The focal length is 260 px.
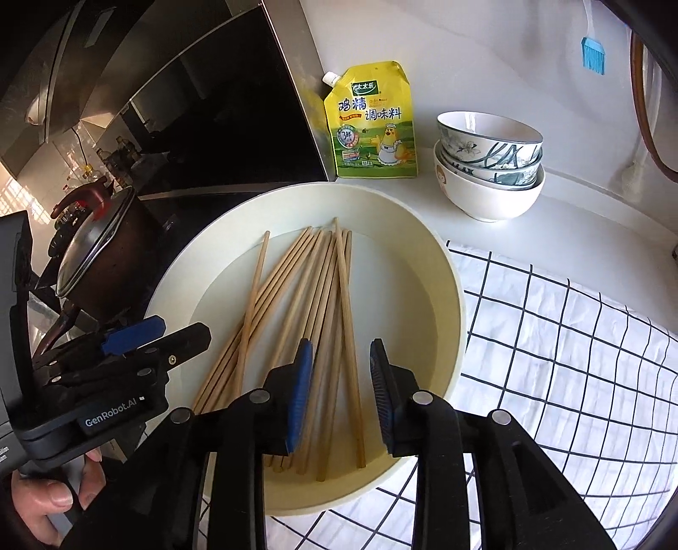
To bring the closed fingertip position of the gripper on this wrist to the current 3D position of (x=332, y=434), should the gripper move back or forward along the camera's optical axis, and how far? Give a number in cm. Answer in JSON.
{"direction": "forward", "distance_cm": 4.5}

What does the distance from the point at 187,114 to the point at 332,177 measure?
293 millimetres

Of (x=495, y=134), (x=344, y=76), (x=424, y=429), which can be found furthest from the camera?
(x=344, y=76)

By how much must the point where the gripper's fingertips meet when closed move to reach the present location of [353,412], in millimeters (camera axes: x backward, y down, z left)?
(-51, 56, -9)

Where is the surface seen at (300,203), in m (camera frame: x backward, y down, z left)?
(-0.268, -0.092, 0.044)

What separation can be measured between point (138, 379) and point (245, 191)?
43.0cm

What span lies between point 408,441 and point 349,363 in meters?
0.14

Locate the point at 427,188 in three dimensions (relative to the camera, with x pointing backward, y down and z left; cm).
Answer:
(-33.1, -14.1, -12.1)

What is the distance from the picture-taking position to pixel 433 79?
23.3 cm

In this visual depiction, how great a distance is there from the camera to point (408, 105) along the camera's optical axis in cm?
26.9

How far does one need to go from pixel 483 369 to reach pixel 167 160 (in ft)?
2.28

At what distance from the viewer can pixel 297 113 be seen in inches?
10.73

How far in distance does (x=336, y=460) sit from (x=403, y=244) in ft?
0.62

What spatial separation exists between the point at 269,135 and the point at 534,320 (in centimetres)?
40.0

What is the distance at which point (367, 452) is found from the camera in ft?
0.53

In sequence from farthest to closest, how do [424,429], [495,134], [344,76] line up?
[344,76], [495,134], [424,429]

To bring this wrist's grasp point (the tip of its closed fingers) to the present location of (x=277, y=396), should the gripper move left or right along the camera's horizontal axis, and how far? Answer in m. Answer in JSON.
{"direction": "left", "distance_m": 0.022}

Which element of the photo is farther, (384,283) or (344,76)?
(344,76)

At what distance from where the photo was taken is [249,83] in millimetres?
245

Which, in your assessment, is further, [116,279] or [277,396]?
[116,279]

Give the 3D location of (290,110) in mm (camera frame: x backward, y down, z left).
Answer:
(-271, -227, 63)

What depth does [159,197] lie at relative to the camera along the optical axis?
583mm

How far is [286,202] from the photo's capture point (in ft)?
0.88

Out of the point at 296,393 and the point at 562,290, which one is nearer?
the point at 296,393

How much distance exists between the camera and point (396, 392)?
80 millimetres

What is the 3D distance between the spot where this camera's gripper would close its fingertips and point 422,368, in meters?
0.09

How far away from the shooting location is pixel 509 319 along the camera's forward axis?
20.5 cm
